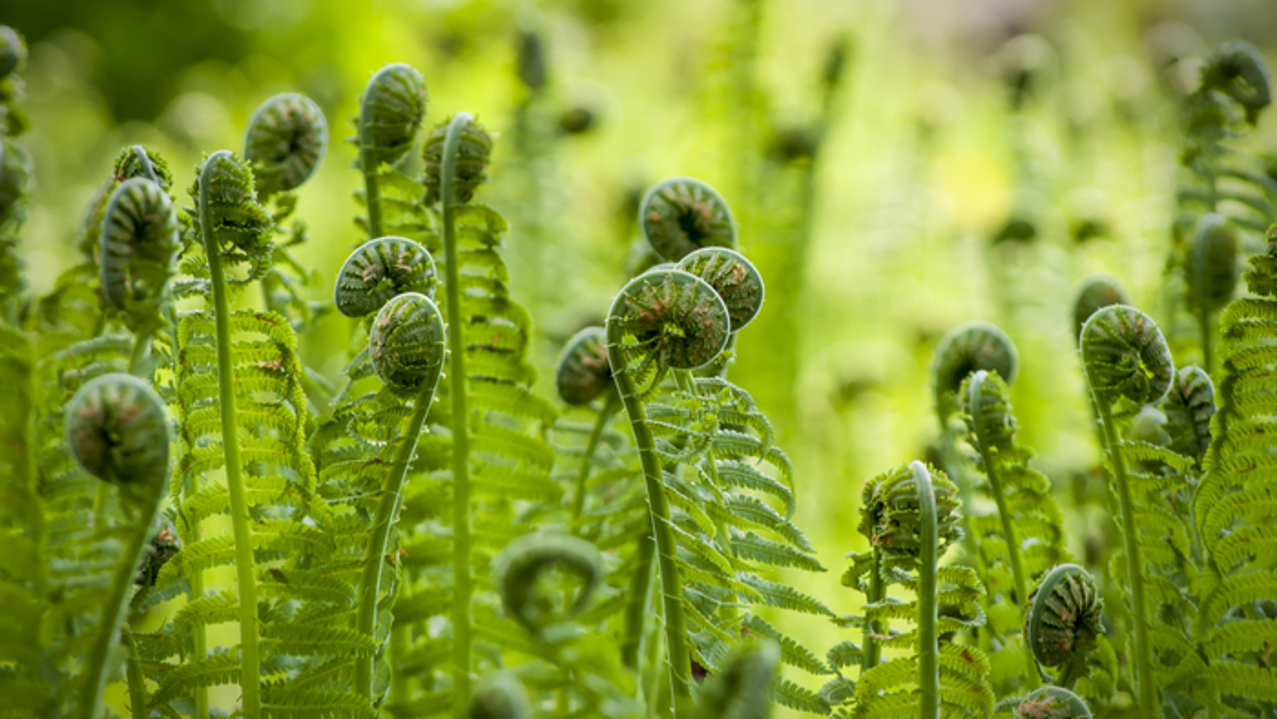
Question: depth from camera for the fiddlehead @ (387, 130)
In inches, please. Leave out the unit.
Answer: 19.7

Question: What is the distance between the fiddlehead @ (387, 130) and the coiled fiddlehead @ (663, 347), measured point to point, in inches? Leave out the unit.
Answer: 5.7

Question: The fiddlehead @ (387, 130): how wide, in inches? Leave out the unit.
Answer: 0.8

